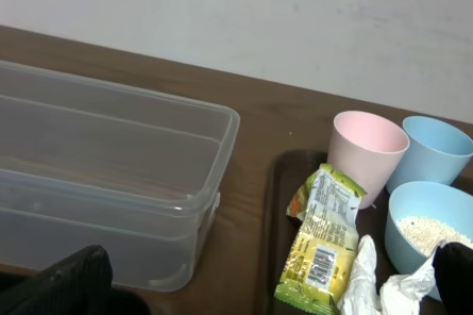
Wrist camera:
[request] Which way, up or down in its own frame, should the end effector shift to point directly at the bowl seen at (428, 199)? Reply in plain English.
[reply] For pointing at the bowl seen at (428, 199), the required vertical shift in the end effector's frame is down.
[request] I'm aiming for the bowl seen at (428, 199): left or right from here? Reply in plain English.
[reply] Relative to the end effector, the bowl seen at (428, 199) falls on the right.
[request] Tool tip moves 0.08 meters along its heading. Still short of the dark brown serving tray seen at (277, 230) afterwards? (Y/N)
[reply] Y
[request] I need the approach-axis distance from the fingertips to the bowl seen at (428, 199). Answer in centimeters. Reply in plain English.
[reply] In the gripper's forward direction, the gap from the tips to the bowl seen at (428, 199) measures 21.5 centimeters.
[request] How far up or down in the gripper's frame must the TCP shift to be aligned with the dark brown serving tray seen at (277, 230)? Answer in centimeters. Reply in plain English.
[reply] In the tool frame, the vertical correction needed to align with the dark brown serving tray seen at (277, 230) is 14.4 centimeters down.
